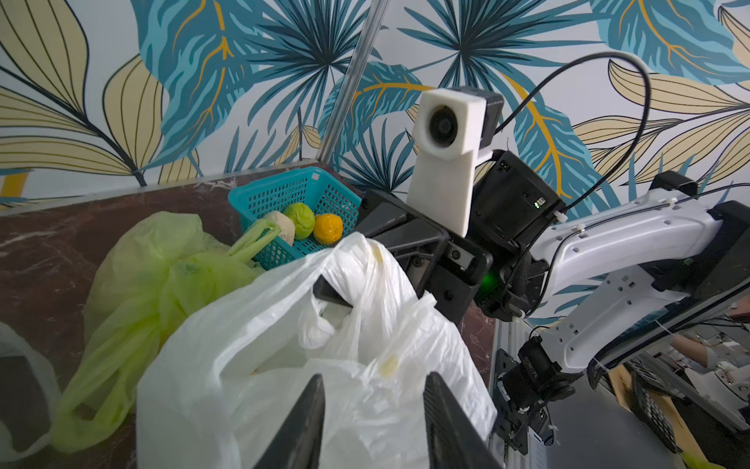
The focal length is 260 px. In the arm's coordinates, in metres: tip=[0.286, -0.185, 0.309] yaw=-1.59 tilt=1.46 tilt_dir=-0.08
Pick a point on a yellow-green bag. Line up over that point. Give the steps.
Yellow-green bag: pixel (168, 269)
Spot straight below the gripper: below the picture
Offset right in the picture ≈ -0.145 m
Offset up in the picture ≈ 0.143 m
Picture right, in the arm's axes = (cos(yaw), sin(yaw)) = (cos(-1.59), sin(-1.59)) = (-0.019, -1.000)
Picture up, in the arm's axes = (-sin(yaw), cos(yaw)) = (1.000, -0.019)
Move = offset right × picture right + offset up × picture up = -0.145 × (-0.019, -1.000) + 0.143 × (1.000, -0.019) = (0.146, 0.142) m
New position = tip + move = (0.286, -0.185) + (0.146, 0.142) = (0.432, -0.043) m
Distance to move = √(0.146² + 0.142²) = 0.204 m
Lined up before the move (within 0.02 m)? 0.204 ≥ 0.02, so no
